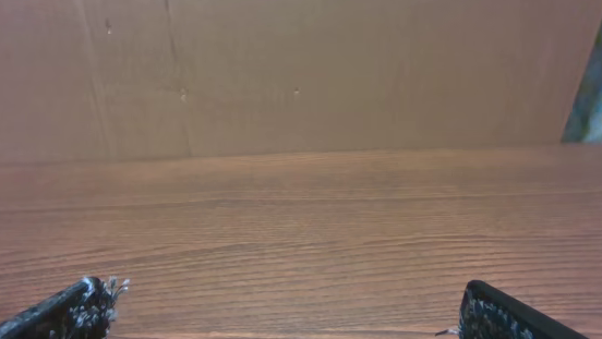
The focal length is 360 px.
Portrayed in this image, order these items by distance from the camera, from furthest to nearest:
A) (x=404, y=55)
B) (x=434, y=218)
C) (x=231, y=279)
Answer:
(x=404, y=55) → (x=434, y=218) → (x=231, y=279)

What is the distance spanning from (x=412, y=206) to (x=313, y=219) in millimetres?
133

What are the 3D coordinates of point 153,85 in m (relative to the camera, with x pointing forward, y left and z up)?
(0.584, 0.248, 0.141)

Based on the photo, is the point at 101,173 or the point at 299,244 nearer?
the point at 299,244

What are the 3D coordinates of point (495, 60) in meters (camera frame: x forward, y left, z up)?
(0.583, -0.318, 0.178)

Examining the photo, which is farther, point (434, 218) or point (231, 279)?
point (434, 218)

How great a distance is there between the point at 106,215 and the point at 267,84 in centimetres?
31.5

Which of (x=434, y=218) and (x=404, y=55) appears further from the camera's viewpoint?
(x=404, y=55)

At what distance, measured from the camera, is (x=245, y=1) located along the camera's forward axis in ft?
1.755

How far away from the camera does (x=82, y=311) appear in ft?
0.268

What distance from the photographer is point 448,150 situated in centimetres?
62.2

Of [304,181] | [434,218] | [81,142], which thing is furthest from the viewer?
[81,142]

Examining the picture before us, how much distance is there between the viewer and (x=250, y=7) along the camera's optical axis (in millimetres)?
539

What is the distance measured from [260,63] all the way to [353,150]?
8.72 inches

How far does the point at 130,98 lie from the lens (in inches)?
23.26

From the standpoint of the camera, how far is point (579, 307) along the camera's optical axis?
315 mm

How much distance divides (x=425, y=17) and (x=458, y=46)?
0.073 metres

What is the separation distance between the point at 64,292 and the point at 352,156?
55.9 cm

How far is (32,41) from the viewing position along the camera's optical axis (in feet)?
1.799

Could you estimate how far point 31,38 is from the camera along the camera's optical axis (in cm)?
54.6

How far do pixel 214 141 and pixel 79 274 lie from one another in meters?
0.316

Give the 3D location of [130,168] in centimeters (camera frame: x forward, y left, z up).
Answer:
(59.9, 29.4, 0.2)

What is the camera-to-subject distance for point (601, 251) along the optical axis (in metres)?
0.380
